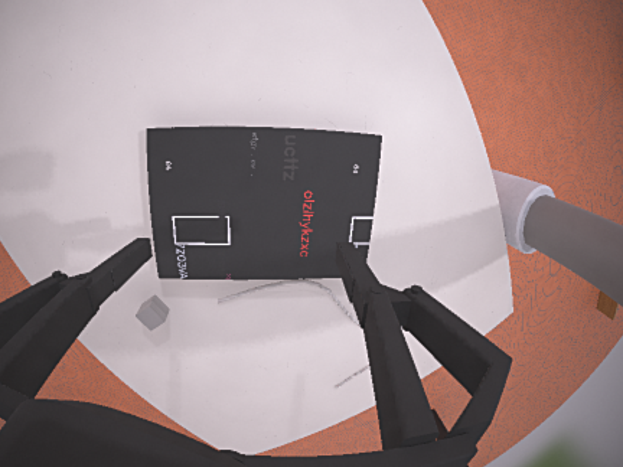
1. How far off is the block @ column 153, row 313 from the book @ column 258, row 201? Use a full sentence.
distance from the book @ column 258, row 201 to the block @ column 153, row 313 is roughly 143 mm
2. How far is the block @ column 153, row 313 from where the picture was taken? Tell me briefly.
The block @ column 153, row 313 sits 238 mm from the camera.
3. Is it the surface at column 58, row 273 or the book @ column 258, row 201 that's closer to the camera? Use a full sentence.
Measured from the camera, the closer of the surface at column 58, row 273 and the book @ column 258, row 201 is the surface at column 58, row 273.
